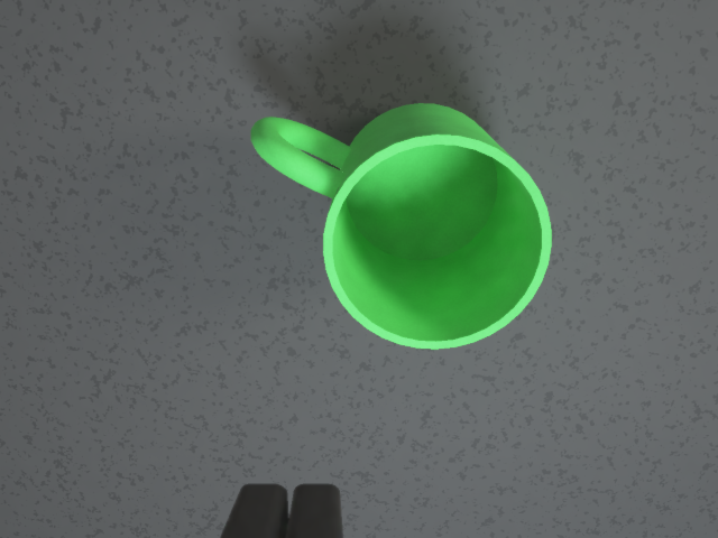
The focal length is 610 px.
6 in forward along the gripper axis — would that still leave it short of the surface at [471, 344]?
yes
For a student exercise: find the displacement, in the gripper frame, from the fingertips to the surface at [430, 42]. Use a full sentence.
The hand-frame displacement from the fingertips to the surface at [430, 42] is 1.6 in right, 3.0 in up and 7.7 in forward.
Should you shift left or right to be lined up with the mug? Use a full sentence.
To grasp the mug, the jaws have to slide right.
From the wrist camera view, is the surface at [471, 344] on the gripper's left side?
no
gap between jaw tips and the surface at [334, 132]? Use a full sentence.
Measured at the fingertips, my distance to the surface at [334, 132] is 7.9 in.
Along the line the hand is pointing, how far ahead of the fingertips does the mug lie? Use a full sentence.
The mug lies ahead of the gripper tips, along the gripper axis, by 7.7 in.
